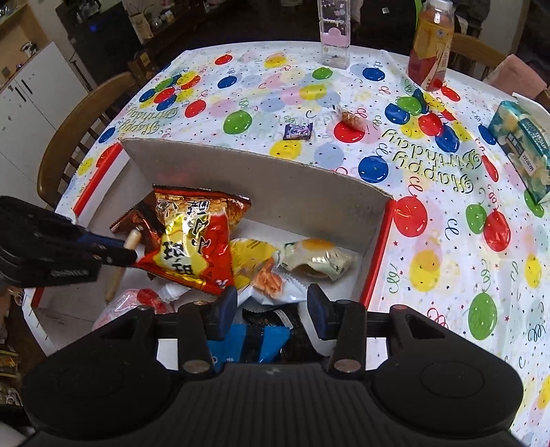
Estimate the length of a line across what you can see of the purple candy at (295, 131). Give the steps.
Actual span ≈ 3.9 cm
Edge pixels: (284, 131), (312, 131)
Span in pixels = 312 - 284 = 28 px
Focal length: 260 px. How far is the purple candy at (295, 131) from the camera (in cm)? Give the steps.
Distance = focal length × actual span / span in pixels = 260 × 3.9 / 28 = 36.2 cm
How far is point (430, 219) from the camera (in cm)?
25.8
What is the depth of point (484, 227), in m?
0.235
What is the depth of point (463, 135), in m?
0.282
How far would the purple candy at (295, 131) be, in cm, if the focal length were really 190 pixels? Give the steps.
Distance = focal length × actual span / span in pixels = 190 × 3.9 / 28 = 26.5 cm
